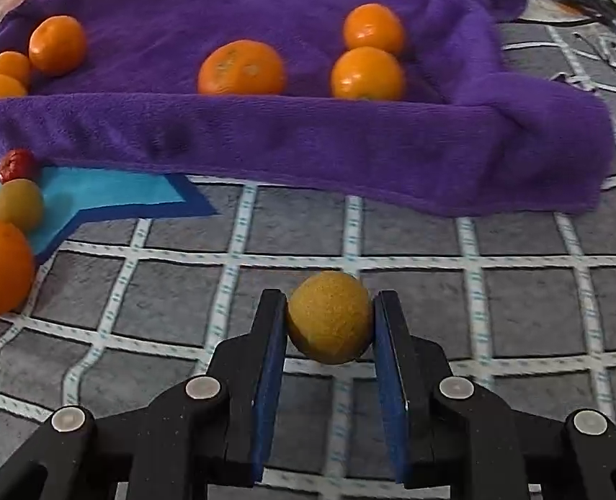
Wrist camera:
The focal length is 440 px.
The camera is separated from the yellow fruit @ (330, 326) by 0.110 m.
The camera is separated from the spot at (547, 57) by 0.216 m.
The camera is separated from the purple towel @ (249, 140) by 0.168 m.
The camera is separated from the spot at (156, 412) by 0.074 m.
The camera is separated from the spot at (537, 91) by 0.144 m.
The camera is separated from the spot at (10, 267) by 0.144 m.
